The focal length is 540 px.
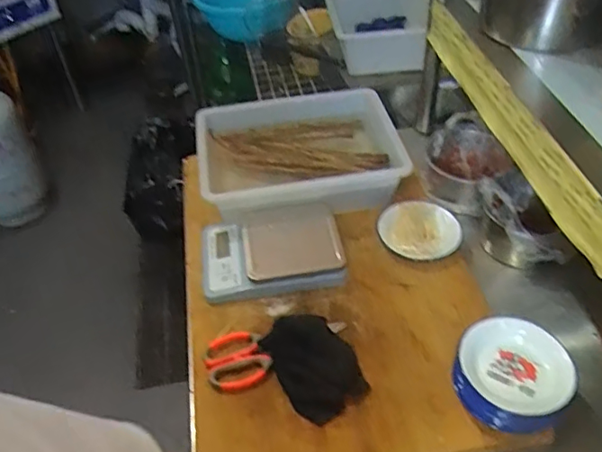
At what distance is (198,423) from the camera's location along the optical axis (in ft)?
2.34

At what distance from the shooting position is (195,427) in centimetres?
71.2

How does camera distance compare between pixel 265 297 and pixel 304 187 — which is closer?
pixel 265 297

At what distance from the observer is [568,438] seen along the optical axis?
0.72 m

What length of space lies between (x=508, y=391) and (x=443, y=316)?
0.15m

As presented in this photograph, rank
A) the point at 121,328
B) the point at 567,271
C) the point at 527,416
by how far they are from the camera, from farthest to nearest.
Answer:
the point at 121,328
the point at 567,271
the point at 527,416

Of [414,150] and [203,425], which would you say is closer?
[203,425]

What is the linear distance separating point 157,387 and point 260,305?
3.283ft

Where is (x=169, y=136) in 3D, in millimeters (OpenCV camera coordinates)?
(-406, -276, 1670)

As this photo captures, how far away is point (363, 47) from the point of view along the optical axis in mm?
1359

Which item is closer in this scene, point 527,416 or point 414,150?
point 527,416

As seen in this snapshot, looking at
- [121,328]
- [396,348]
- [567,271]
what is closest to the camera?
[396,348]

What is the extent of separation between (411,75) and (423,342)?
2.474ft

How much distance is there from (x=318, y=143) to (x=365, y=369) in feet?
1.46

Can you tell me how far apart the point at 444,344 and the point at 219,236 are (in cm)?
39.2

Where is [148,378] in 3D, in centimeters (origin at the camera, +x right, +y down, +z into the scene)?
(-48.3, 48.4, 171.8)

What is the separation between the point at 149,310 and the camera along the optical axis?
1.75 meters

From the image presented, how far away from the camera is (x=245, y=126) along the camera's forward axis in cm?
106.6

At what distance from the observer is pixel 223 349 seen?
75.9 cm

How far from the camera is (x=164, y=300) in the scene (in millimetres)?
1725

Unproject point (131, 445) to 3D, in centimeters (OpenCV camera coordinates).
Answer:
(-11.0, 14.2, 35.1)

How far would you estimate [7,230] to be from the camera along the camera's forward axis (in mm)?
2006

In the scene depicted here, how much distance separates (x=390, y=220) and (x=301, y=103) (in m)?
0.33
